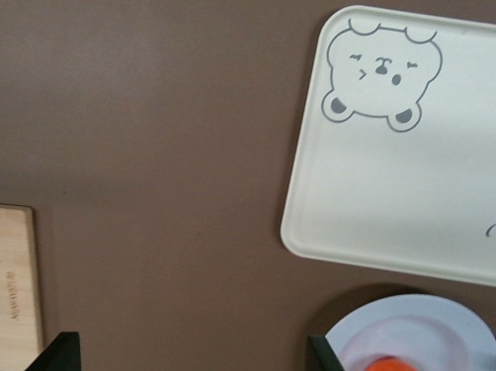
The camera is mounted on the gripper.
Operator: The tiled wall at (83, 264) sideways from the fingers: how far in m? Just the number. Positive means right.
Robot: Tiled wall not found
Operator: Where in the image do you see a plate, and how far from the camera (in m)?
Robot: (456, 332), 0.456 meters
